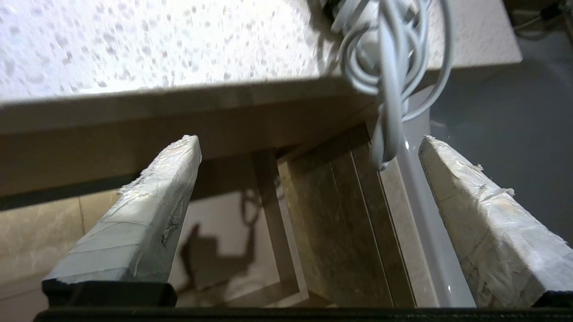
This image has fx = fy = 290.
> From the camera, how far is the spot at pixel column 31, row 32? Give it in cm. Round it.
Approximately 12 centimetres
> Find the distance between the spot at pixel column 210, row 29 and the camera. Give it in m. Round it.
Approximately 0.15 metres
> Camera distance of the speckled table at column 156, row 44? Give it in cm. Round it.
Approximately 14 centimetres
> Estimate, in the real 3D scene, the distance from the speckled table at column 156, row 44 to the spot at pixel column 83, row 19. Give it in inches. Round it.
Approximately 1 inch
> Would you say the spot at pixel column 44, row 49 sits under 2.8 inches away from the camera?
No
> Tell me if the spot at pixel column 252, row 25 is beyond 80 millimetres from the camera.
Yes
